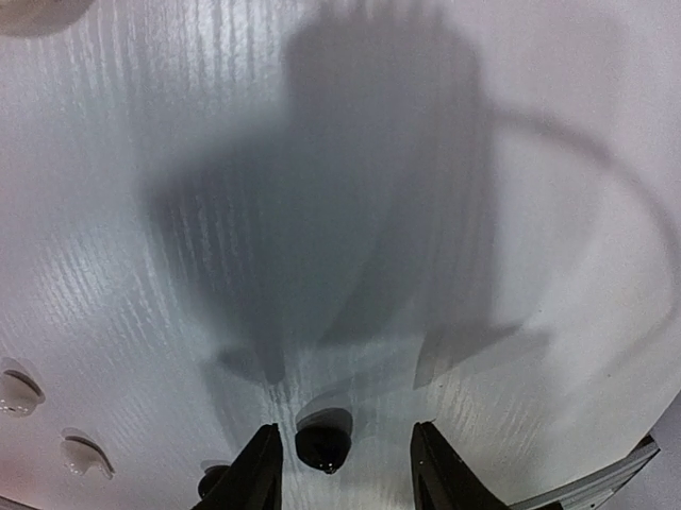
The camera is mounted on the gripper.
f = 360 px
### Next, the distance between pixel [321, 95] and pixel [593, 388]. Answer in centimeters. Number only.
16.1

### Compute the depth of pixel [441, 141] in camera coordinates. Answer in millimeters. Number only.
71

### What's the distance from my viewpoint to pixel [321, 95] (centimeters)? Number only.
6.4

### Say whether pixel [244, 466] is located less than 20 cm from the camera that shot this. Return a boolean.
True

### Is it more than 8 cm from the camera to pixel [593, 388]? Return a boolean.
True

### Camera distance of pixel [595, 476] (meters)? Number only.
0.208

